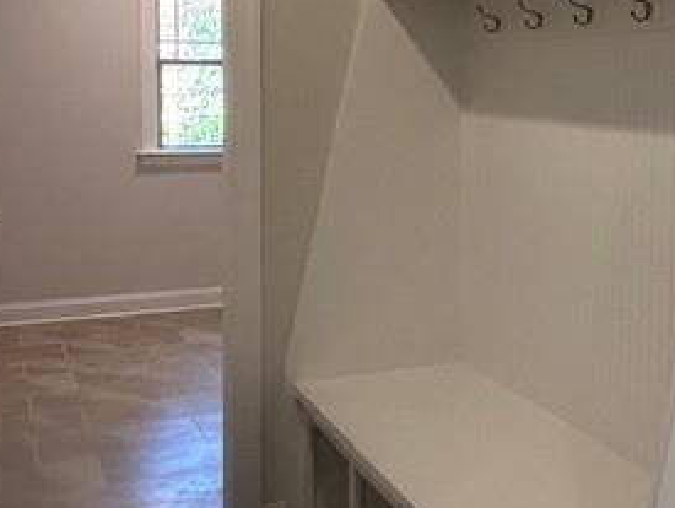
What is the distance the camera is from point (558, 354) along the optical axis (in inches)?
106

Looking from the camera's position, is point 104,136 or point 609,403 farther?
point 104,136

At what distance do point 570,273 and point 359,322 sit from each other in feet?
2.45

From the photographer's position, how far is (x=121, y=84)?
616 cm

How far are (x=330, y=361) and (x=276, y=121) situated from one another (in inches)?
28.7

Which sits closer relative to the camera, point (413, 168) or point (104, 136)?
point (413, 168)

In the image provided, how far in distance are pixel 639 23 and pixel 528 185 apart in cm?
67

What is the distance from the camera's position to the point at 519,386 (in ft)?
9.51

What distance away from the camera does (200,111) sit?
20.9 feet

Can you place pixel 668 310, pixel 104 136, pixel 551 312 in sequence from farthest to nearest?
pixel 104 136 > pixel 551 312 > pixel 668 310

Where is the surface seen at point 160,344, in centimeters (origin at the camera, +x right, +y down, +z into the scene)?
(-89, 46, 567)

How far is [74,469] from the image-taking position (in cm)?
398

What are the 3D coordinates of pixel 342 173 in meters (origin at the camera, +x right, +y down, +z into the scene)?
(0.02, -0.24, 3.03)

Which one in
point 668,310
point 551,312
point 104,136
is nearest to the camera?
point 668,310

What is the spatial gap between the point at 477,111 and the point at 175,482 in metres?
1.72

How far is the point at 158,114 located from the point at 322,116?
3282 millimetres

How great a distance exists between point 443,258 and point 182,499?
1.24 m

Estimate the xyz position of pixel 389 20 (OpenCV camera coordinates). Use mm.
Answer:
(151, -690, 3016)

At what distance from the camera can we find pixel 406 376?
123 inches

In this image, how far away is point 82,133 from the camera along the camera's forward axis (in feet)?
20.1

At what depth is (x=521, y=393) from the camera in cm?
288

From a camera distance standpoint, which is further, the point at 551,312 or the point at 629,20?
the point at 551,312

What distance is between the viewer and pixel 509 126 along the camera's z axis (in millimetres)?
2883
